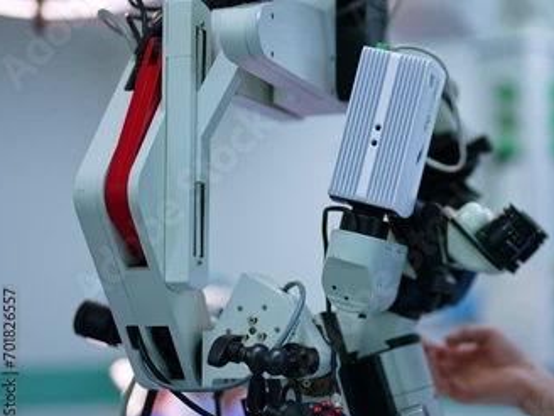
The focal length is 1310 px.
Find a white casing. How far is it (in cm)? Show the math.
Position in the image: (387, 131)
Edges: (370, 205), (406, 54)
Span in pixels = √((406 - 370)² + (205 - 54)²) = 155 px
Physical span ≈ 12.5 cm
Distance = focal length · physical span / span in pixels = 1310 · 12.5 / 155 = 105.6 cm
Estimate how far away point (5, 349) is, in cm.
110.1
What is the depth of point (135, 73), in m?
1.057
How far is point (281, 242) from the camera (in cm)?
144.3
